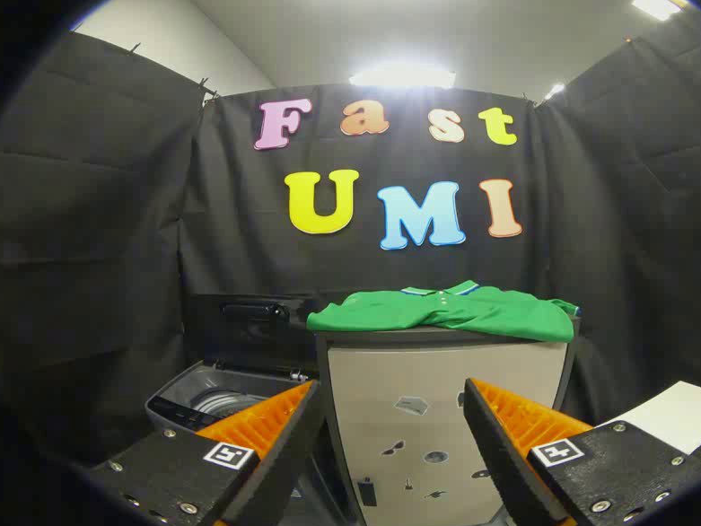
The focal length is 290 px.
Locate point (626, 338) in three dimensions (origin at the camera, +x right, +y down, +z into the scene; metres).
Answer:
(0.947, 0.318, 0.655)

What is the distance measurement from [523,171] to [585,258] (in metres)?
0.537

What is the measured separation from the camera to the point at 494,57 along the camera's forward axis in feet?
6.283

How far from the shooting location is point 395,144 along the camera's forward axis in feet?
4.030

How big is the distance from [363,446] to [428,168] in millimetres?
1189

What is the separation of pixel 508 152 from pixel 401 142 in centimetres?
50.9

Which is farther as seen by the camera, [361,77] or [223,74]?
[361,77]

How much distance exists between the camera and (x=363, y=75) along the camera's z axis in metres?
2.423

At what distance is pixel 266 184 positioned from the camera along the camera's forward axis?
1.232m

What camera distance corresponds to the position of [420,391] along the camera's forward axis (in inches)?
15.01

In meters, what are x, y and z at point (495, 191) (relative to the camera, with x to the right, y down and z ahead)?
(0.615, -0.360, 1.127)

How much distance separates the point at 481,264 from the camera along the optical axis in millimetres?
1120

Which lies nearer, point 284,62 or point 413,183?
point 413,183

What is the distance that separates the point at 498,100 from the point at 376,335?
1.559m

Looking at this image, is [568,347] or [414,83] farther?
[414,83]

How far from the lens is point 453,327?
1.185 feet

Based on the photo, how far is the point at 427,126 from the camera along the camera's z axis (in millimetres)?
1216

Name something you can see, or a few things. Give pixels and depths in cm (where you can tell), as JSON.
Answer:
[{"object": "washing machine", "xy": [211, 403]}, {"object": "small cabinet", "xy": [436, 430], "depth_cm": 38.5}, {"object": "green shirt", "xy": [445, 312], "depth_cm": 38.7}, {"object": "white sheet", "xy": [692, 416]}]
